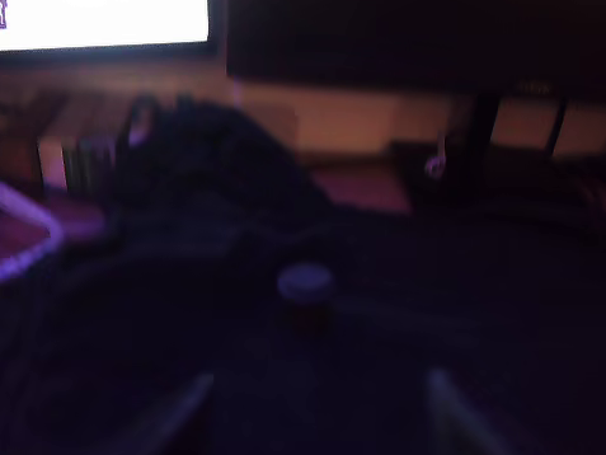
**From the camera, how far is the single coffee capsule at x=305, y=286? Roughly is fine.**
35 cm

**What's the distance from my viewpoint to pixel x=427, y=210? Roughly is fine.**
53 cm

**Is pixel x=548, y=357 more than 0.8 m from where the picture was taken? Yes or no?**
no

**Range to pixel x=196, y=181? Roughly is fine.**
46 cm

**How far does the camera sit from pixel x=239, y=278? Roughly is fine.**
39 cm

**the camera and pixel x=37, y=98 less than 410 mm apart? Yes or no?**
no

